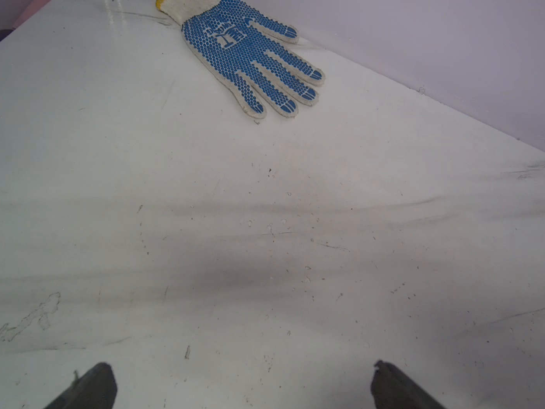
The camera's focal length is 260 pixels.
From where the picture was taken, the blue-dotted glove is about 31.9 cm away.
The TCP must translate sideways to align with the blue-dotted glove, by 0.2 cm to the right.
